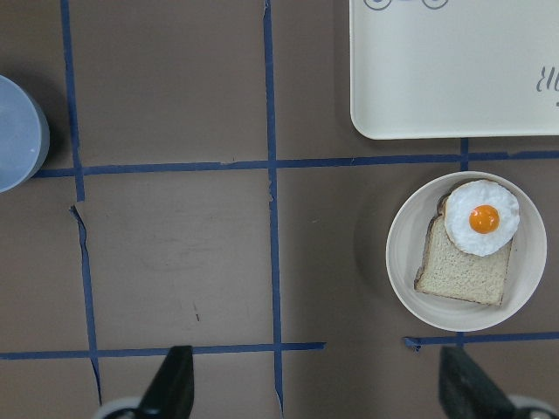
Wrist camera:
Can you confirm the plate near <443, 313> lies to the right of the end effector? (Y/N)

Y

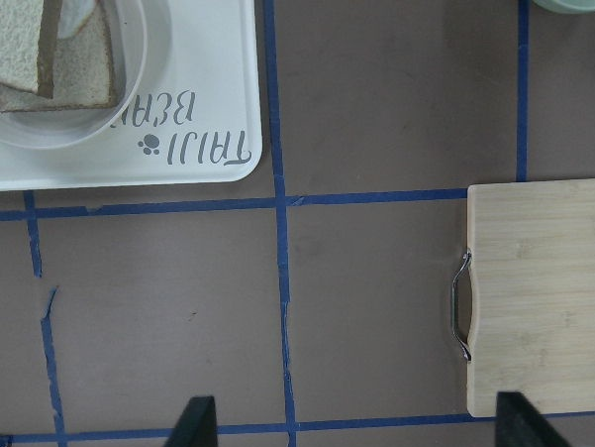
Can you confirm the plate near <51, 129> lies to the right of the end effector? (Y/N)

N

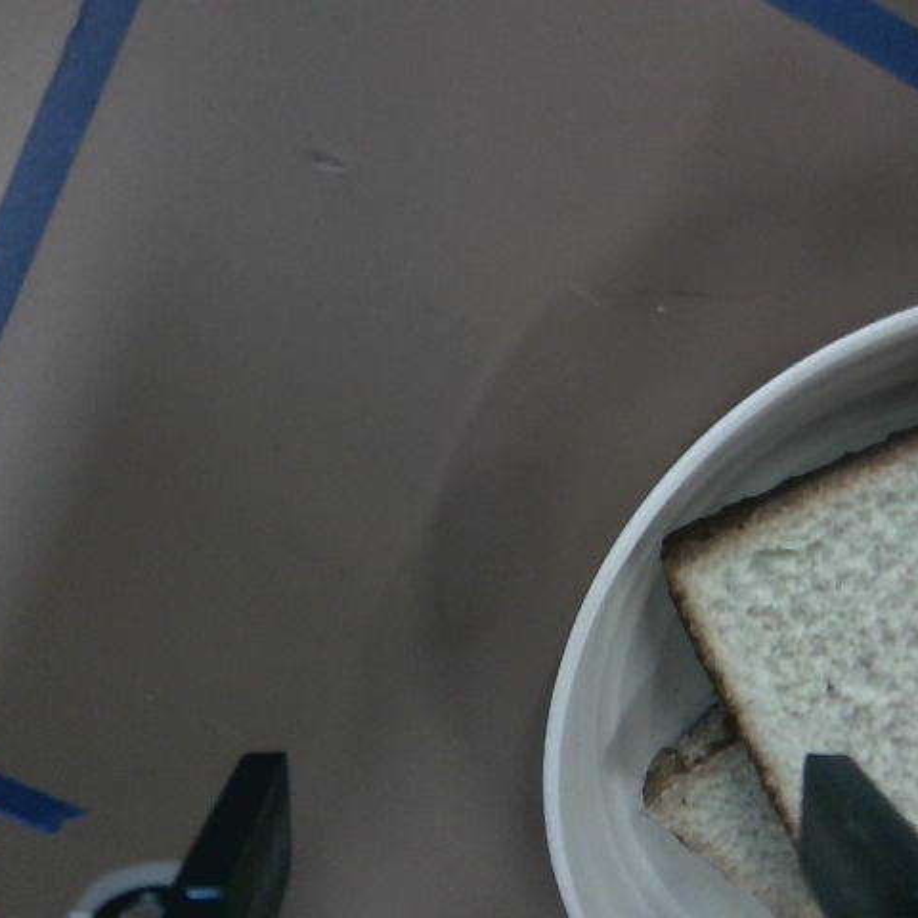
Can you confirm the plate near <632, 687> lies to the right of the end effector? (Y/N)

Y

